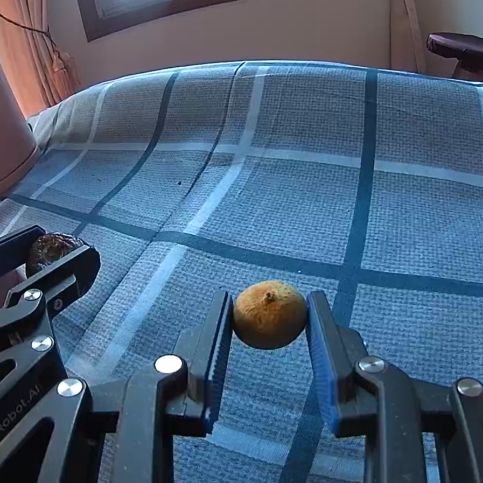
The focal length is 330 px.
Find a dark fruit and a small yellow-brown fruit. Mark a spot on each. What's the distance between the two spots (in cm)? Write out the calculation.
Dark fruit: pixel (53, 248), depth ≈ 14.2 cm
Small yellow-brown fruit: pixel (270, 313), depth ≈ 10.5 cm
Offset in the image plane ≈ 11.1 cm
Depth offset = 14.2 − 10.5 = 3.7 cm
Total distance = √(offset in the image plane² + depth offset²) = √(11.1² + 3.7²) = 11.7 cm
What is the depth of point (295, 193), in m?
0.24
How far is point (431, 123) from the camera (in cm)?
23.8
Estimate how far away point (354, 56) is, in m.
1.77
